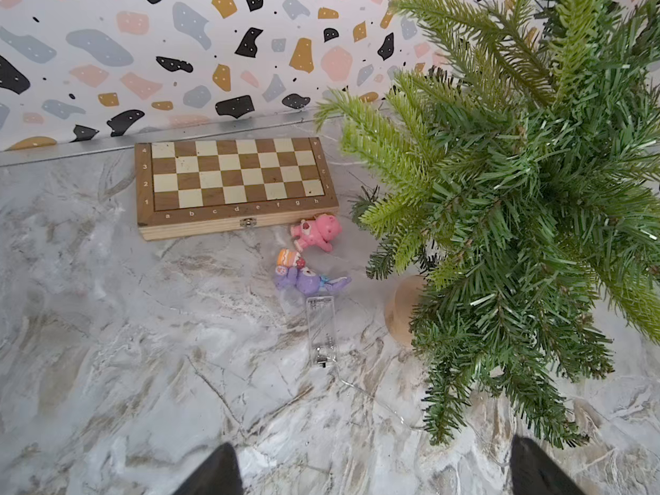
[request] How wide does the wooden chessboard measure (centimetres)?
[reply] roughly 12.4 centimeters
